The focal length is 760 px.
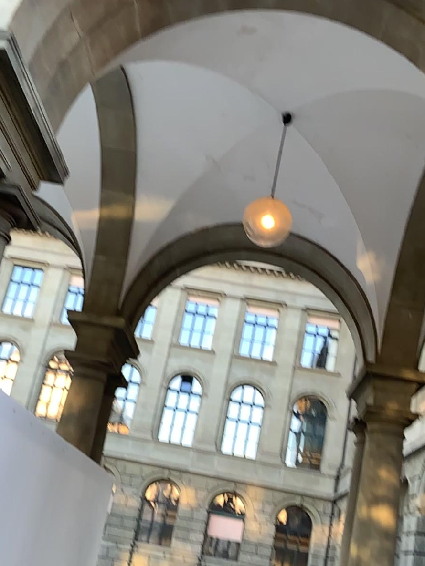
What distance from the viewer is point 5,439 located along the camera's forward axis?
4239 mm

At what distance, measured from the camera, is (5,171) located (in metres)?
3.85

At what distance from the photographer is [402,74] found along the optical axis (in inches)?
189

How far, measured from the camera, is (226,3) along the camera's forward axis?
15.7 feet

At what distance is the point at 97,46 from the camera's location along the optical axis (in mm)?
4596

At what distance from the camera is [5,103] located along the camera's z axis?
375cm

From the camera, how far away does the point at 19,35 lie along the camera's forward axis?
3930 millimetres

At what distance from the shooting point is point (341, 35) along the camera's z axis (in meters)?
4.82

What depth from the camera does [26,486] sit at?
476 cm
